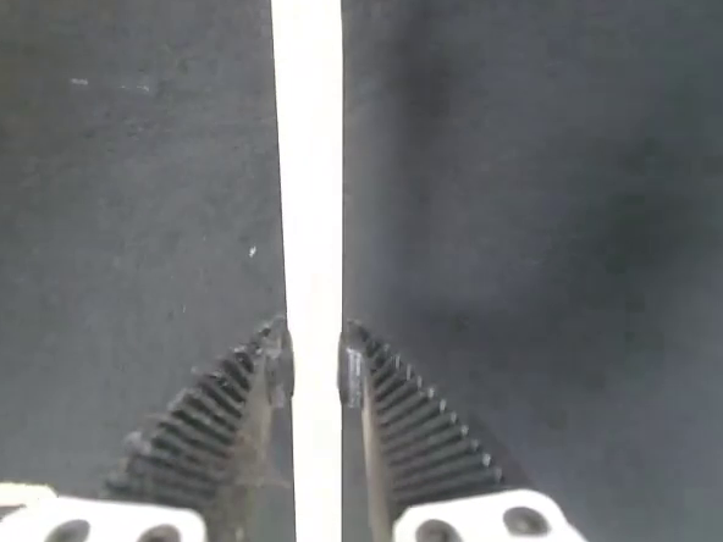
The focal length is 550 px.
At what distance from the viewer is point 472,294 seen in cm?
17.2

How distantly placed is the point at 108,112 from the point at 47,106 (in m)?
0.015

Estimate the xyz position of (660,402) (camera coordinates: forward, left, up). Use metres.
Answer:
(0.195, -0.103, -0.045)

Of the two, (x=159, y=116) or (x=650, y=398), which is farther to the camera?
(x=650, y=398)

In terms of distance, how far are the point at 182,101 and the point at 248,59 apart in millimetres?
20

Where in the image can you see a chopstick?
[305, 162]

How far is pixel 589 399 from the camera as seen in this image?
192mm

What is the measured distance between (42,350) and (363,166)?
111 millimetres

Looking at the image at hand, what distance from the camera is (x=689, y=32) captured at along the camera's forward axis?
0.151m

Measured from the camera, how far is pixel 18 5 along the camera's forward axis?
0.425 feet

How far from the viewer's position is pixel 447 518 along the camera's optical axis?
0.076m

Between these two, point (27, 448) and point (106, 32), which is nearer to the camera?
point (106, 32)

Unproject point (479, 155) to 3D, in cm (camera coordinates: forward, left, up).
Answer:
(15.7, -3.3, 3.2)

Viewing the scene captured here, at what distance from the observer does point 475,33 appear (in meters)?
0.143

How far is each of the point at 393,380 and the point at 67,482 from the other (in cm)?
13.8

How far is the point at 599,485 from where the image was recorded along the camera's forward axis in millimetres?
206

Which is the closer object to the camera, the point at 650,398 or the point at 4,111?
the point at 4,111

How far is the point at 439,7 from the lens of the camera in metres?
0.139
